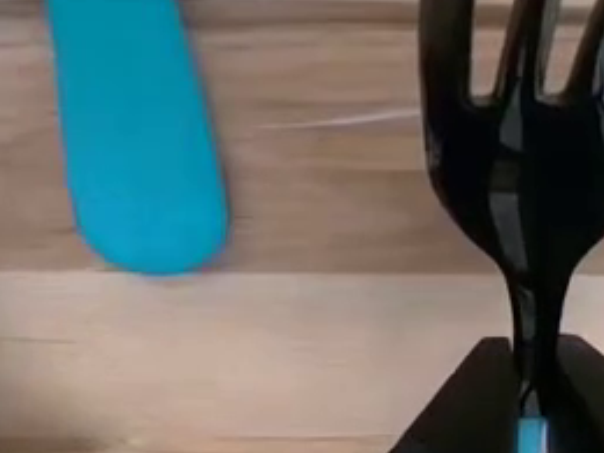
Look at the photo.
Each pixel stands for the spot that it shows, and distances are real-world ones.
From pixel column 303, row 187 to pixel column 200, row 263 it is 18 millimeters.
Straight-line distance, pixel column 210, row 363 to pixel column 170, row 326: 11 millimeters.
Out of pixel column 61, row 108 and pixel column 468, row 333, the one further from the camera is pixel column 468, row 333.
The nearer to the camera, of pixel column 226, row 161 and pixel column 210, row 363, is pixel column 226, row 161.
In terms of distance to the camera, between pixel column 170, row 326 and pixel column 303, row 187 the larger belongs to pixel column 170, row 326.
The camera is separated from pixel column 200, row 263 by 112 millimeters.
